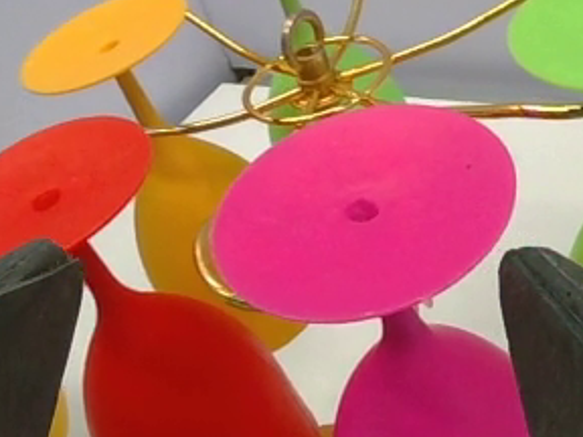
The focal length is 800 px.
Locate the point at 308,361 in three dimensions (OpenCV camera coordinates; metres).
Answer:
(0.013, 0.109, 0.621)

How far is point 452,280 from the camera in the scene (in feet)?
0.55

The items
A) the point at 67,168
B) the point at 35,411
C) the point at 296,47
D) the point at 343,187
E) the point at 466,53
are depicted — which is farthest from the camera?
the point at 466,53

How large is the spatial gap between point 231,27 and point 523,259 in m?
0.90

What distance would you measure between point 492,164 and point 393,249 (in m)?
0.03

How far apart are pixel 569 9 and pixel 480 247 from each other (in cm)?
9.6

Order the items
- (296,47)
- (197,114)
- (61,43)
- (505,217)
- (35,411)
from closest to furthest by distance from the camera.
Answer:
(35,411) → (505,217) → (296,47) → (61,43) → (197,114)

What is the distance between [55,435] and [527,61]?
43.4 centimetres

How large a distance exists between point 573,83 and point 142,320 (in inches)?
6.58

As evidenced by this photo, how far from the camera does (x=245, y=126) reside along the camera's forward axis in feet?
3.02

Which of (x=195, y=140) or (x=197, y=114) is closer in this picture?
(x=195, y=140)

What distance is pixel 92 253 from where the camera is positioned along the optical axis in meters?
0.27

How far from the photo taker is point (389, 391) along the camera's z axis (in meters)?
0.23

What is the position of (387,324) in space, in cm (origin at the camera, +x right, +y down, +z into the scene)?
(2.8, 3.0, 23.0)

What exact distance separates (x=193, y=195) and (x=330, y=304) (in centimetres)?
20.1

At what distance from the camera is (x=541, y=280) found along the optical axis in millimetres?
128

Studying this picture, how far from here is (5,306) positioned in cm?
11.7

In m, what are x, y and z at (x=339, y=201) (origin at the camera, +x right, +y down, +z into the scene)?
(0.012, -0.005, 0.200)

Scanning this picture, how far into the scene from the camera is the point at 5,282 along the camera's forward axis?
4.77 inches

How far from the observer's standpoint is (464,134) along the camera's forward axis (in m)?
0.20

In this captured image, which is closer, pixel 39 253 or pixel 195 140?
pixel 39 253

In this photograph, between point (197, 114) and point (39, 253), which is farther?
point (197, 114)

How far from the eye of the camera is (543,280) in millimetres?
127
